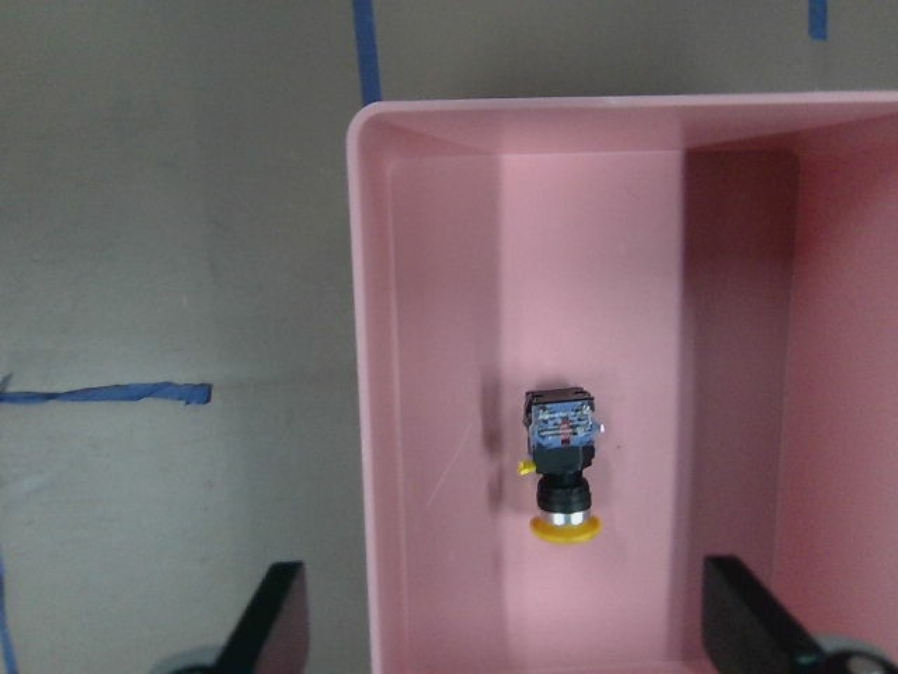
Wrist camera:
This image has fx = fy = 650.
Question: how much do i slide the jaws over and up or down so they're lined up on the pink bin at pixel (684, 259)
In centimeters, please. Just the number. Count right and down as positive.
Answer: (11.1, -8.1)

Question: How far ahead of the fingertips, along the gripper's axis, is the pink bin (centimeters)? Just the number.
Answer: 20.0

